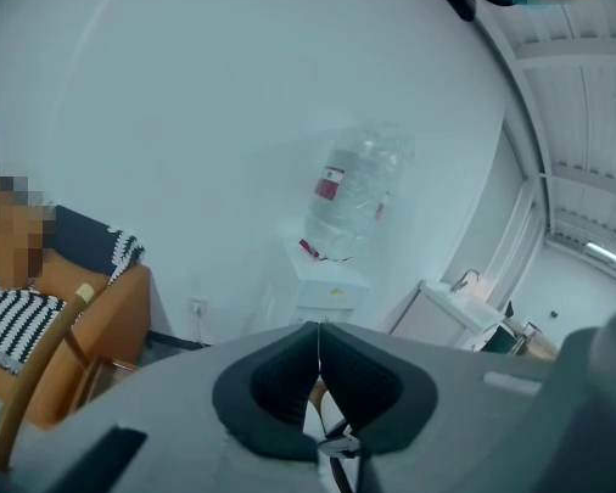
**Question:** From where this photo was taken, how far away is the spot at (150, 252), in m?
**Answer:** 0.662 meters

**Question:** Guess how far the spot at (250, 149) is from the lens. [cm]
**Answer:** 61.5 centimeters

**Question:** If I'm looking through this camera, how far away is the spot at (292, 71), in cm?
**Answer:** 52.3 centimeters

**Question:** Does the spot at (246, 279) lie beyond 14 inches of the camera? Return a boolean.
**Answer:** true

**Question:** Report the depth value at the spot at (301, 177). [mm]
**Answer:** 703 millimeters

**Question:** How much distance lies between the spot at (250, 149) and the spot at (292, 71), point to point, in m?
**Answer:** 0.348 meters

